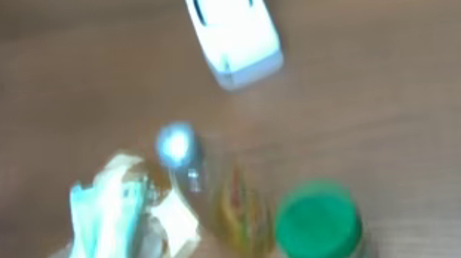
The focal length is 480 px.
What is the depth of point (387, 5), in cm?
62.0
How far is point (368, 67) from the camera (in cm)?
56.4
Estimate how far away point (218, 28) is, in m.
0.589
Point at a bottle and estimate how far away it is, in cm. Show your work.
Location: (229, 205)
Opposite edges: (191, 208), (242, 170)
Apparent span = √((242 - 191)² + (208 - 170)²) = 64 px
Physical span ≈ 4.9 cm
Distance = focal length × physical span / apparent span = 480 × 4.9 / 64 = 36.8 cm
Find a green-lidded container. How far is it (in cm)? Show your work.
Location: (323, 243)
Opposite edges: (286, 256), (361, 226)
Apparent span = √((361 - 286)² + (256 - 226)²) = 81 px
Physical span ≈ 6.0 cm
Distance = focal length × physical span / apparent span = 480 × 6.0 / 81 = 35.6 cm
